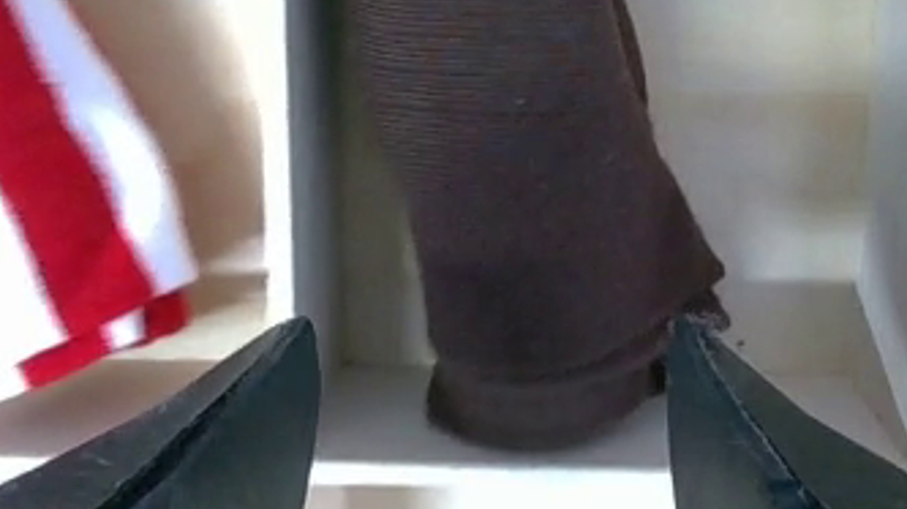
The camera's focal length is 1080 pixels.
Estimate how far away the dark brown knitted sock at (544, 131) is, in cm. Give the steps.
Actual span ≈ 4.3 cm
Opposite edges: (390, 162), (646, 111)
Apparent span = sqrt((646 - 390)^2 + (162 - 111)^2) = 261 px
Depth = focal length * actual span / apparent span = 1080 * 4.3 / 261 = 17.8 cm
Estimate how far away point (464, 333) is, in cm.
17.4
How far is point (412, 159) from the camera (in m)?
0.167
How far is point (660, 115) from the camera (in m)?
0.211
